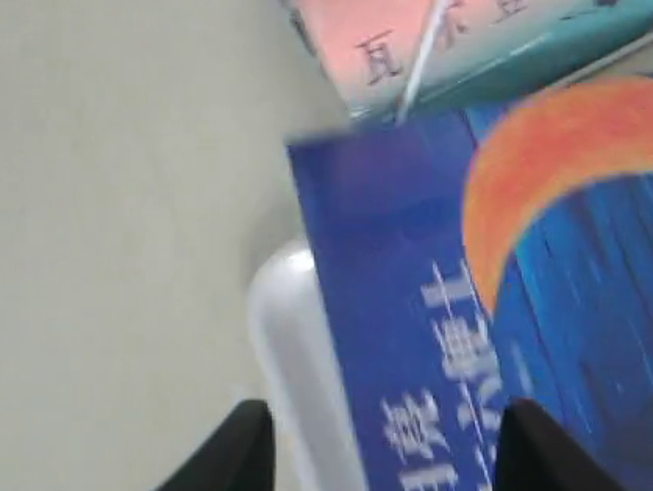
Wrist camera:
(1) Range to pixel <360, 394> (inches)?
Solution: The camera is 9.3 inches from pixel <360, 394>.
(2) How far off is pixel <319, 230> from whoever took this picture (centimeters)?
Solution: It's roughly 25.9 centimeters from the lens.
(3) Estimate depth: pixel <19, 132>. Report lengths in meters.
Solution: 0.384 meters from the camera.
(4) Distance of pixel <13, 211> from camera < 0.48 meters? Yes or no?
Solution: yes
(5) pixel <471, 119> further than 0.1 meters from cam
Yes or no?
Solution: yes
